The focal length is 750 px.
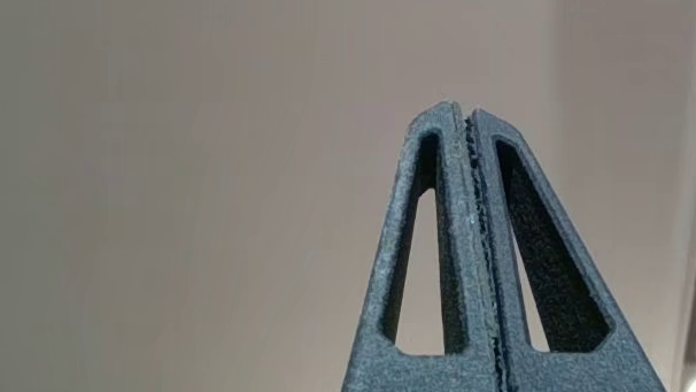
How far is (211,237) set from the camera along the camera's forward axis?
694 mm

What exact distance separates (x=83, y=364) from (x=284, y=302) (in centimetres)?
26.3

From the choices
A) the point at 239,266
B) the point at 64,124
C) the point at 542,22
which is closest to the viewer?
the point at 542,22

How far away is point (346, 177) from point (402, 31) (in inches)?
5.85

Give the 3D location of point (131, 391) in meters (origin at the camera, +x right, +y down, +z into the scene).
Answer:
(-0.247, 0.225, 0.883)

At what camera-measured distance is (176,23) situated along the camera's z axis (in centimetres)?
54.3

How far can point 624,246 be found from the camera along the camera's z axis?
0.652 metres

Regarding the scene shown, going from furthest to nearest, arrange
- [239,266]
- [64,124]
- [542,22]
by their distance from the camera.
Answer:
1. [239,266]
2. [64,124]
3. [542,22]

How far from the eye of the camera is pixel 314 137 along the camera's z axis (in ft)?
1.991

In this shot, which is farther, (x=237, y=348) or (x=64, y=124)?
(x=237, y=348)

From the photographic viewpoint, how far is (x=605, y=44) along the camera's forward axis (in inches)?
20.69

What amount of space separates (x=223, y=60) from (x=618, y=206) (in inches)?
13.68

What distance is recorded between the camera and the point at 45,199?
67.6 centimetres

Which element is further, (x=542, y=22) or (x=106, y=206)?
(x=106, y=206)

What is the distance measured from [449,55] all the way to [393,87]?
0.051 m

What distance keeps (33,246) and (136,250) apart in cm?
9.7

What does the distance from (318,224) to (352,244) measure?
0.037 meters

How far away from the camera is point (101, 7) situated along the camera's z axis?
53.9 centimetres

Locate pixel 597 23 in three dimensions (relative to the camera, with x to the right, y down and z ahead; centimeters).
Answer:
(17.9, -12.3, 51.5)

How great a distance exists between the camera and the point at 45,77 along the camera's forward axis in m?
0.586

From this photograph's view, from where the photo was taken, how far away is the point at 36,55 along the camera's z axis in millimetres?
572

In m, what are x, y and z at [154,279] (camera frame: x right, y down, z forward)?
(-0.186, 0.081, 0.740)

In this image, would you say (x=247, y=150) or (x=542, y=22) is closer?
(x=542, y=22)
